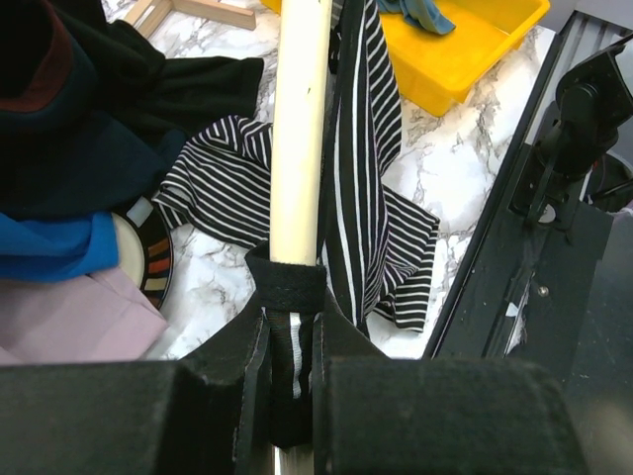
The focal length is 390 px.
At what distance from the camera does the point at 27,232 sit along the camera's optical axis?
314mm

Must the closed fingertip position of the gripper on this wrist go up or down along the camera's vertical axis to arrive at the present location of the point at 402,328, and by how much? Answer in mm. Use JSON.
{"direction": "down", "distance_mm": 65}

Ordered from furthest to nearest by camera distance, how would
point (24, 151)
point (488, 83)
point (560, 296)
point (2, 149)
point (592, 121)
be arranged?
point (488, 83), point (560, 296), point (592, 121), point (24, 151), point (2, 149)

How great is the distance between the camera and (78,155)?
37.6 cm

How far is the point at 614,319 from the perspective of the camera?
402 mm

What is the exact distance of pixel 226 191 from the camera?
1.363 ft

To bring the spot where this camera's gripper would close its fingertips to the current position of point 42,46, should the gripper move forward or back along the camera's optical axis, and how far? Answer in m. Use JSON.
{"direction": "forward", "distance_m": 0.122}

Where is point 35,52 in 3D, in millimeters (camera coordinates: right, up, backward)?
(-202, 134, -272)

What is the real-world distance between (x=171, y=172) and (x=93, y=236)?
0.323 ft

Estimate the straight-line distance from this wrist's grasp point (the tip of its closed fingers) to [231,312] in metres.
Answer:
0.259

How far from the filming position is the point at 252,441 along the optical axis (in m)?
0.071

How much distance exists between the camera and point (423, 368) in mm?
33

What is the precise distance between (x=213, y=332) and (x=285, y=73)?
33.1 cm

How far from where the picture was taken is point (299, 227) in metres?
0.094

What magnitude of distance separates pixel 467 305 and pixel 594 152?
8.44 inches

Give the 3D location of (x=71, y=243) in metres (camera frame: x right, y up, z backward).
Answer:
(-0.232, -0.002, -0.360)

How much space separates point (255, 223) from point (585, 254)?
370mm

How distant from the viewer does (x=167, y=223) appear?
0.406 meters

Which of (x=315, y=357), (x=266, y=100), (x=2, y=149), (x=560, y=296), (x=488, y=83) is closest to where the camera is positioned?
(x=315, y=357)

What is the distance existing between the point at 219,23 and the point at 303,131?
0.587 m

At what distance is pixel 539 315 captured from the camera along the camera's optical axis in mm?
401

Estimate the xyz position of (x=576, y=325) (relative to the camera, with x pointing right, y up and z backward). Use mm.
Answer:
(266, -86, -397)

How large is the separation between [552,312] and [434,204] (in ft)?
0.553

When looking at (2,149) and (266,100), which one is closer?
(2,149)

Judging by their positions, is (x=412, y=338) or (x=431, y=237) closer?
(x=412, y=338)

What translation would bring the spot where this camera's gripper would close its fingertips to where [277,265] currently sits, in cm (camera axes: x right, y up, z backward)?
(-0.4, 1.3, 5.5)

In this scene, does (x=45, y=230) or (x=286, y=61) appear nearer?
(x=286, y=61)
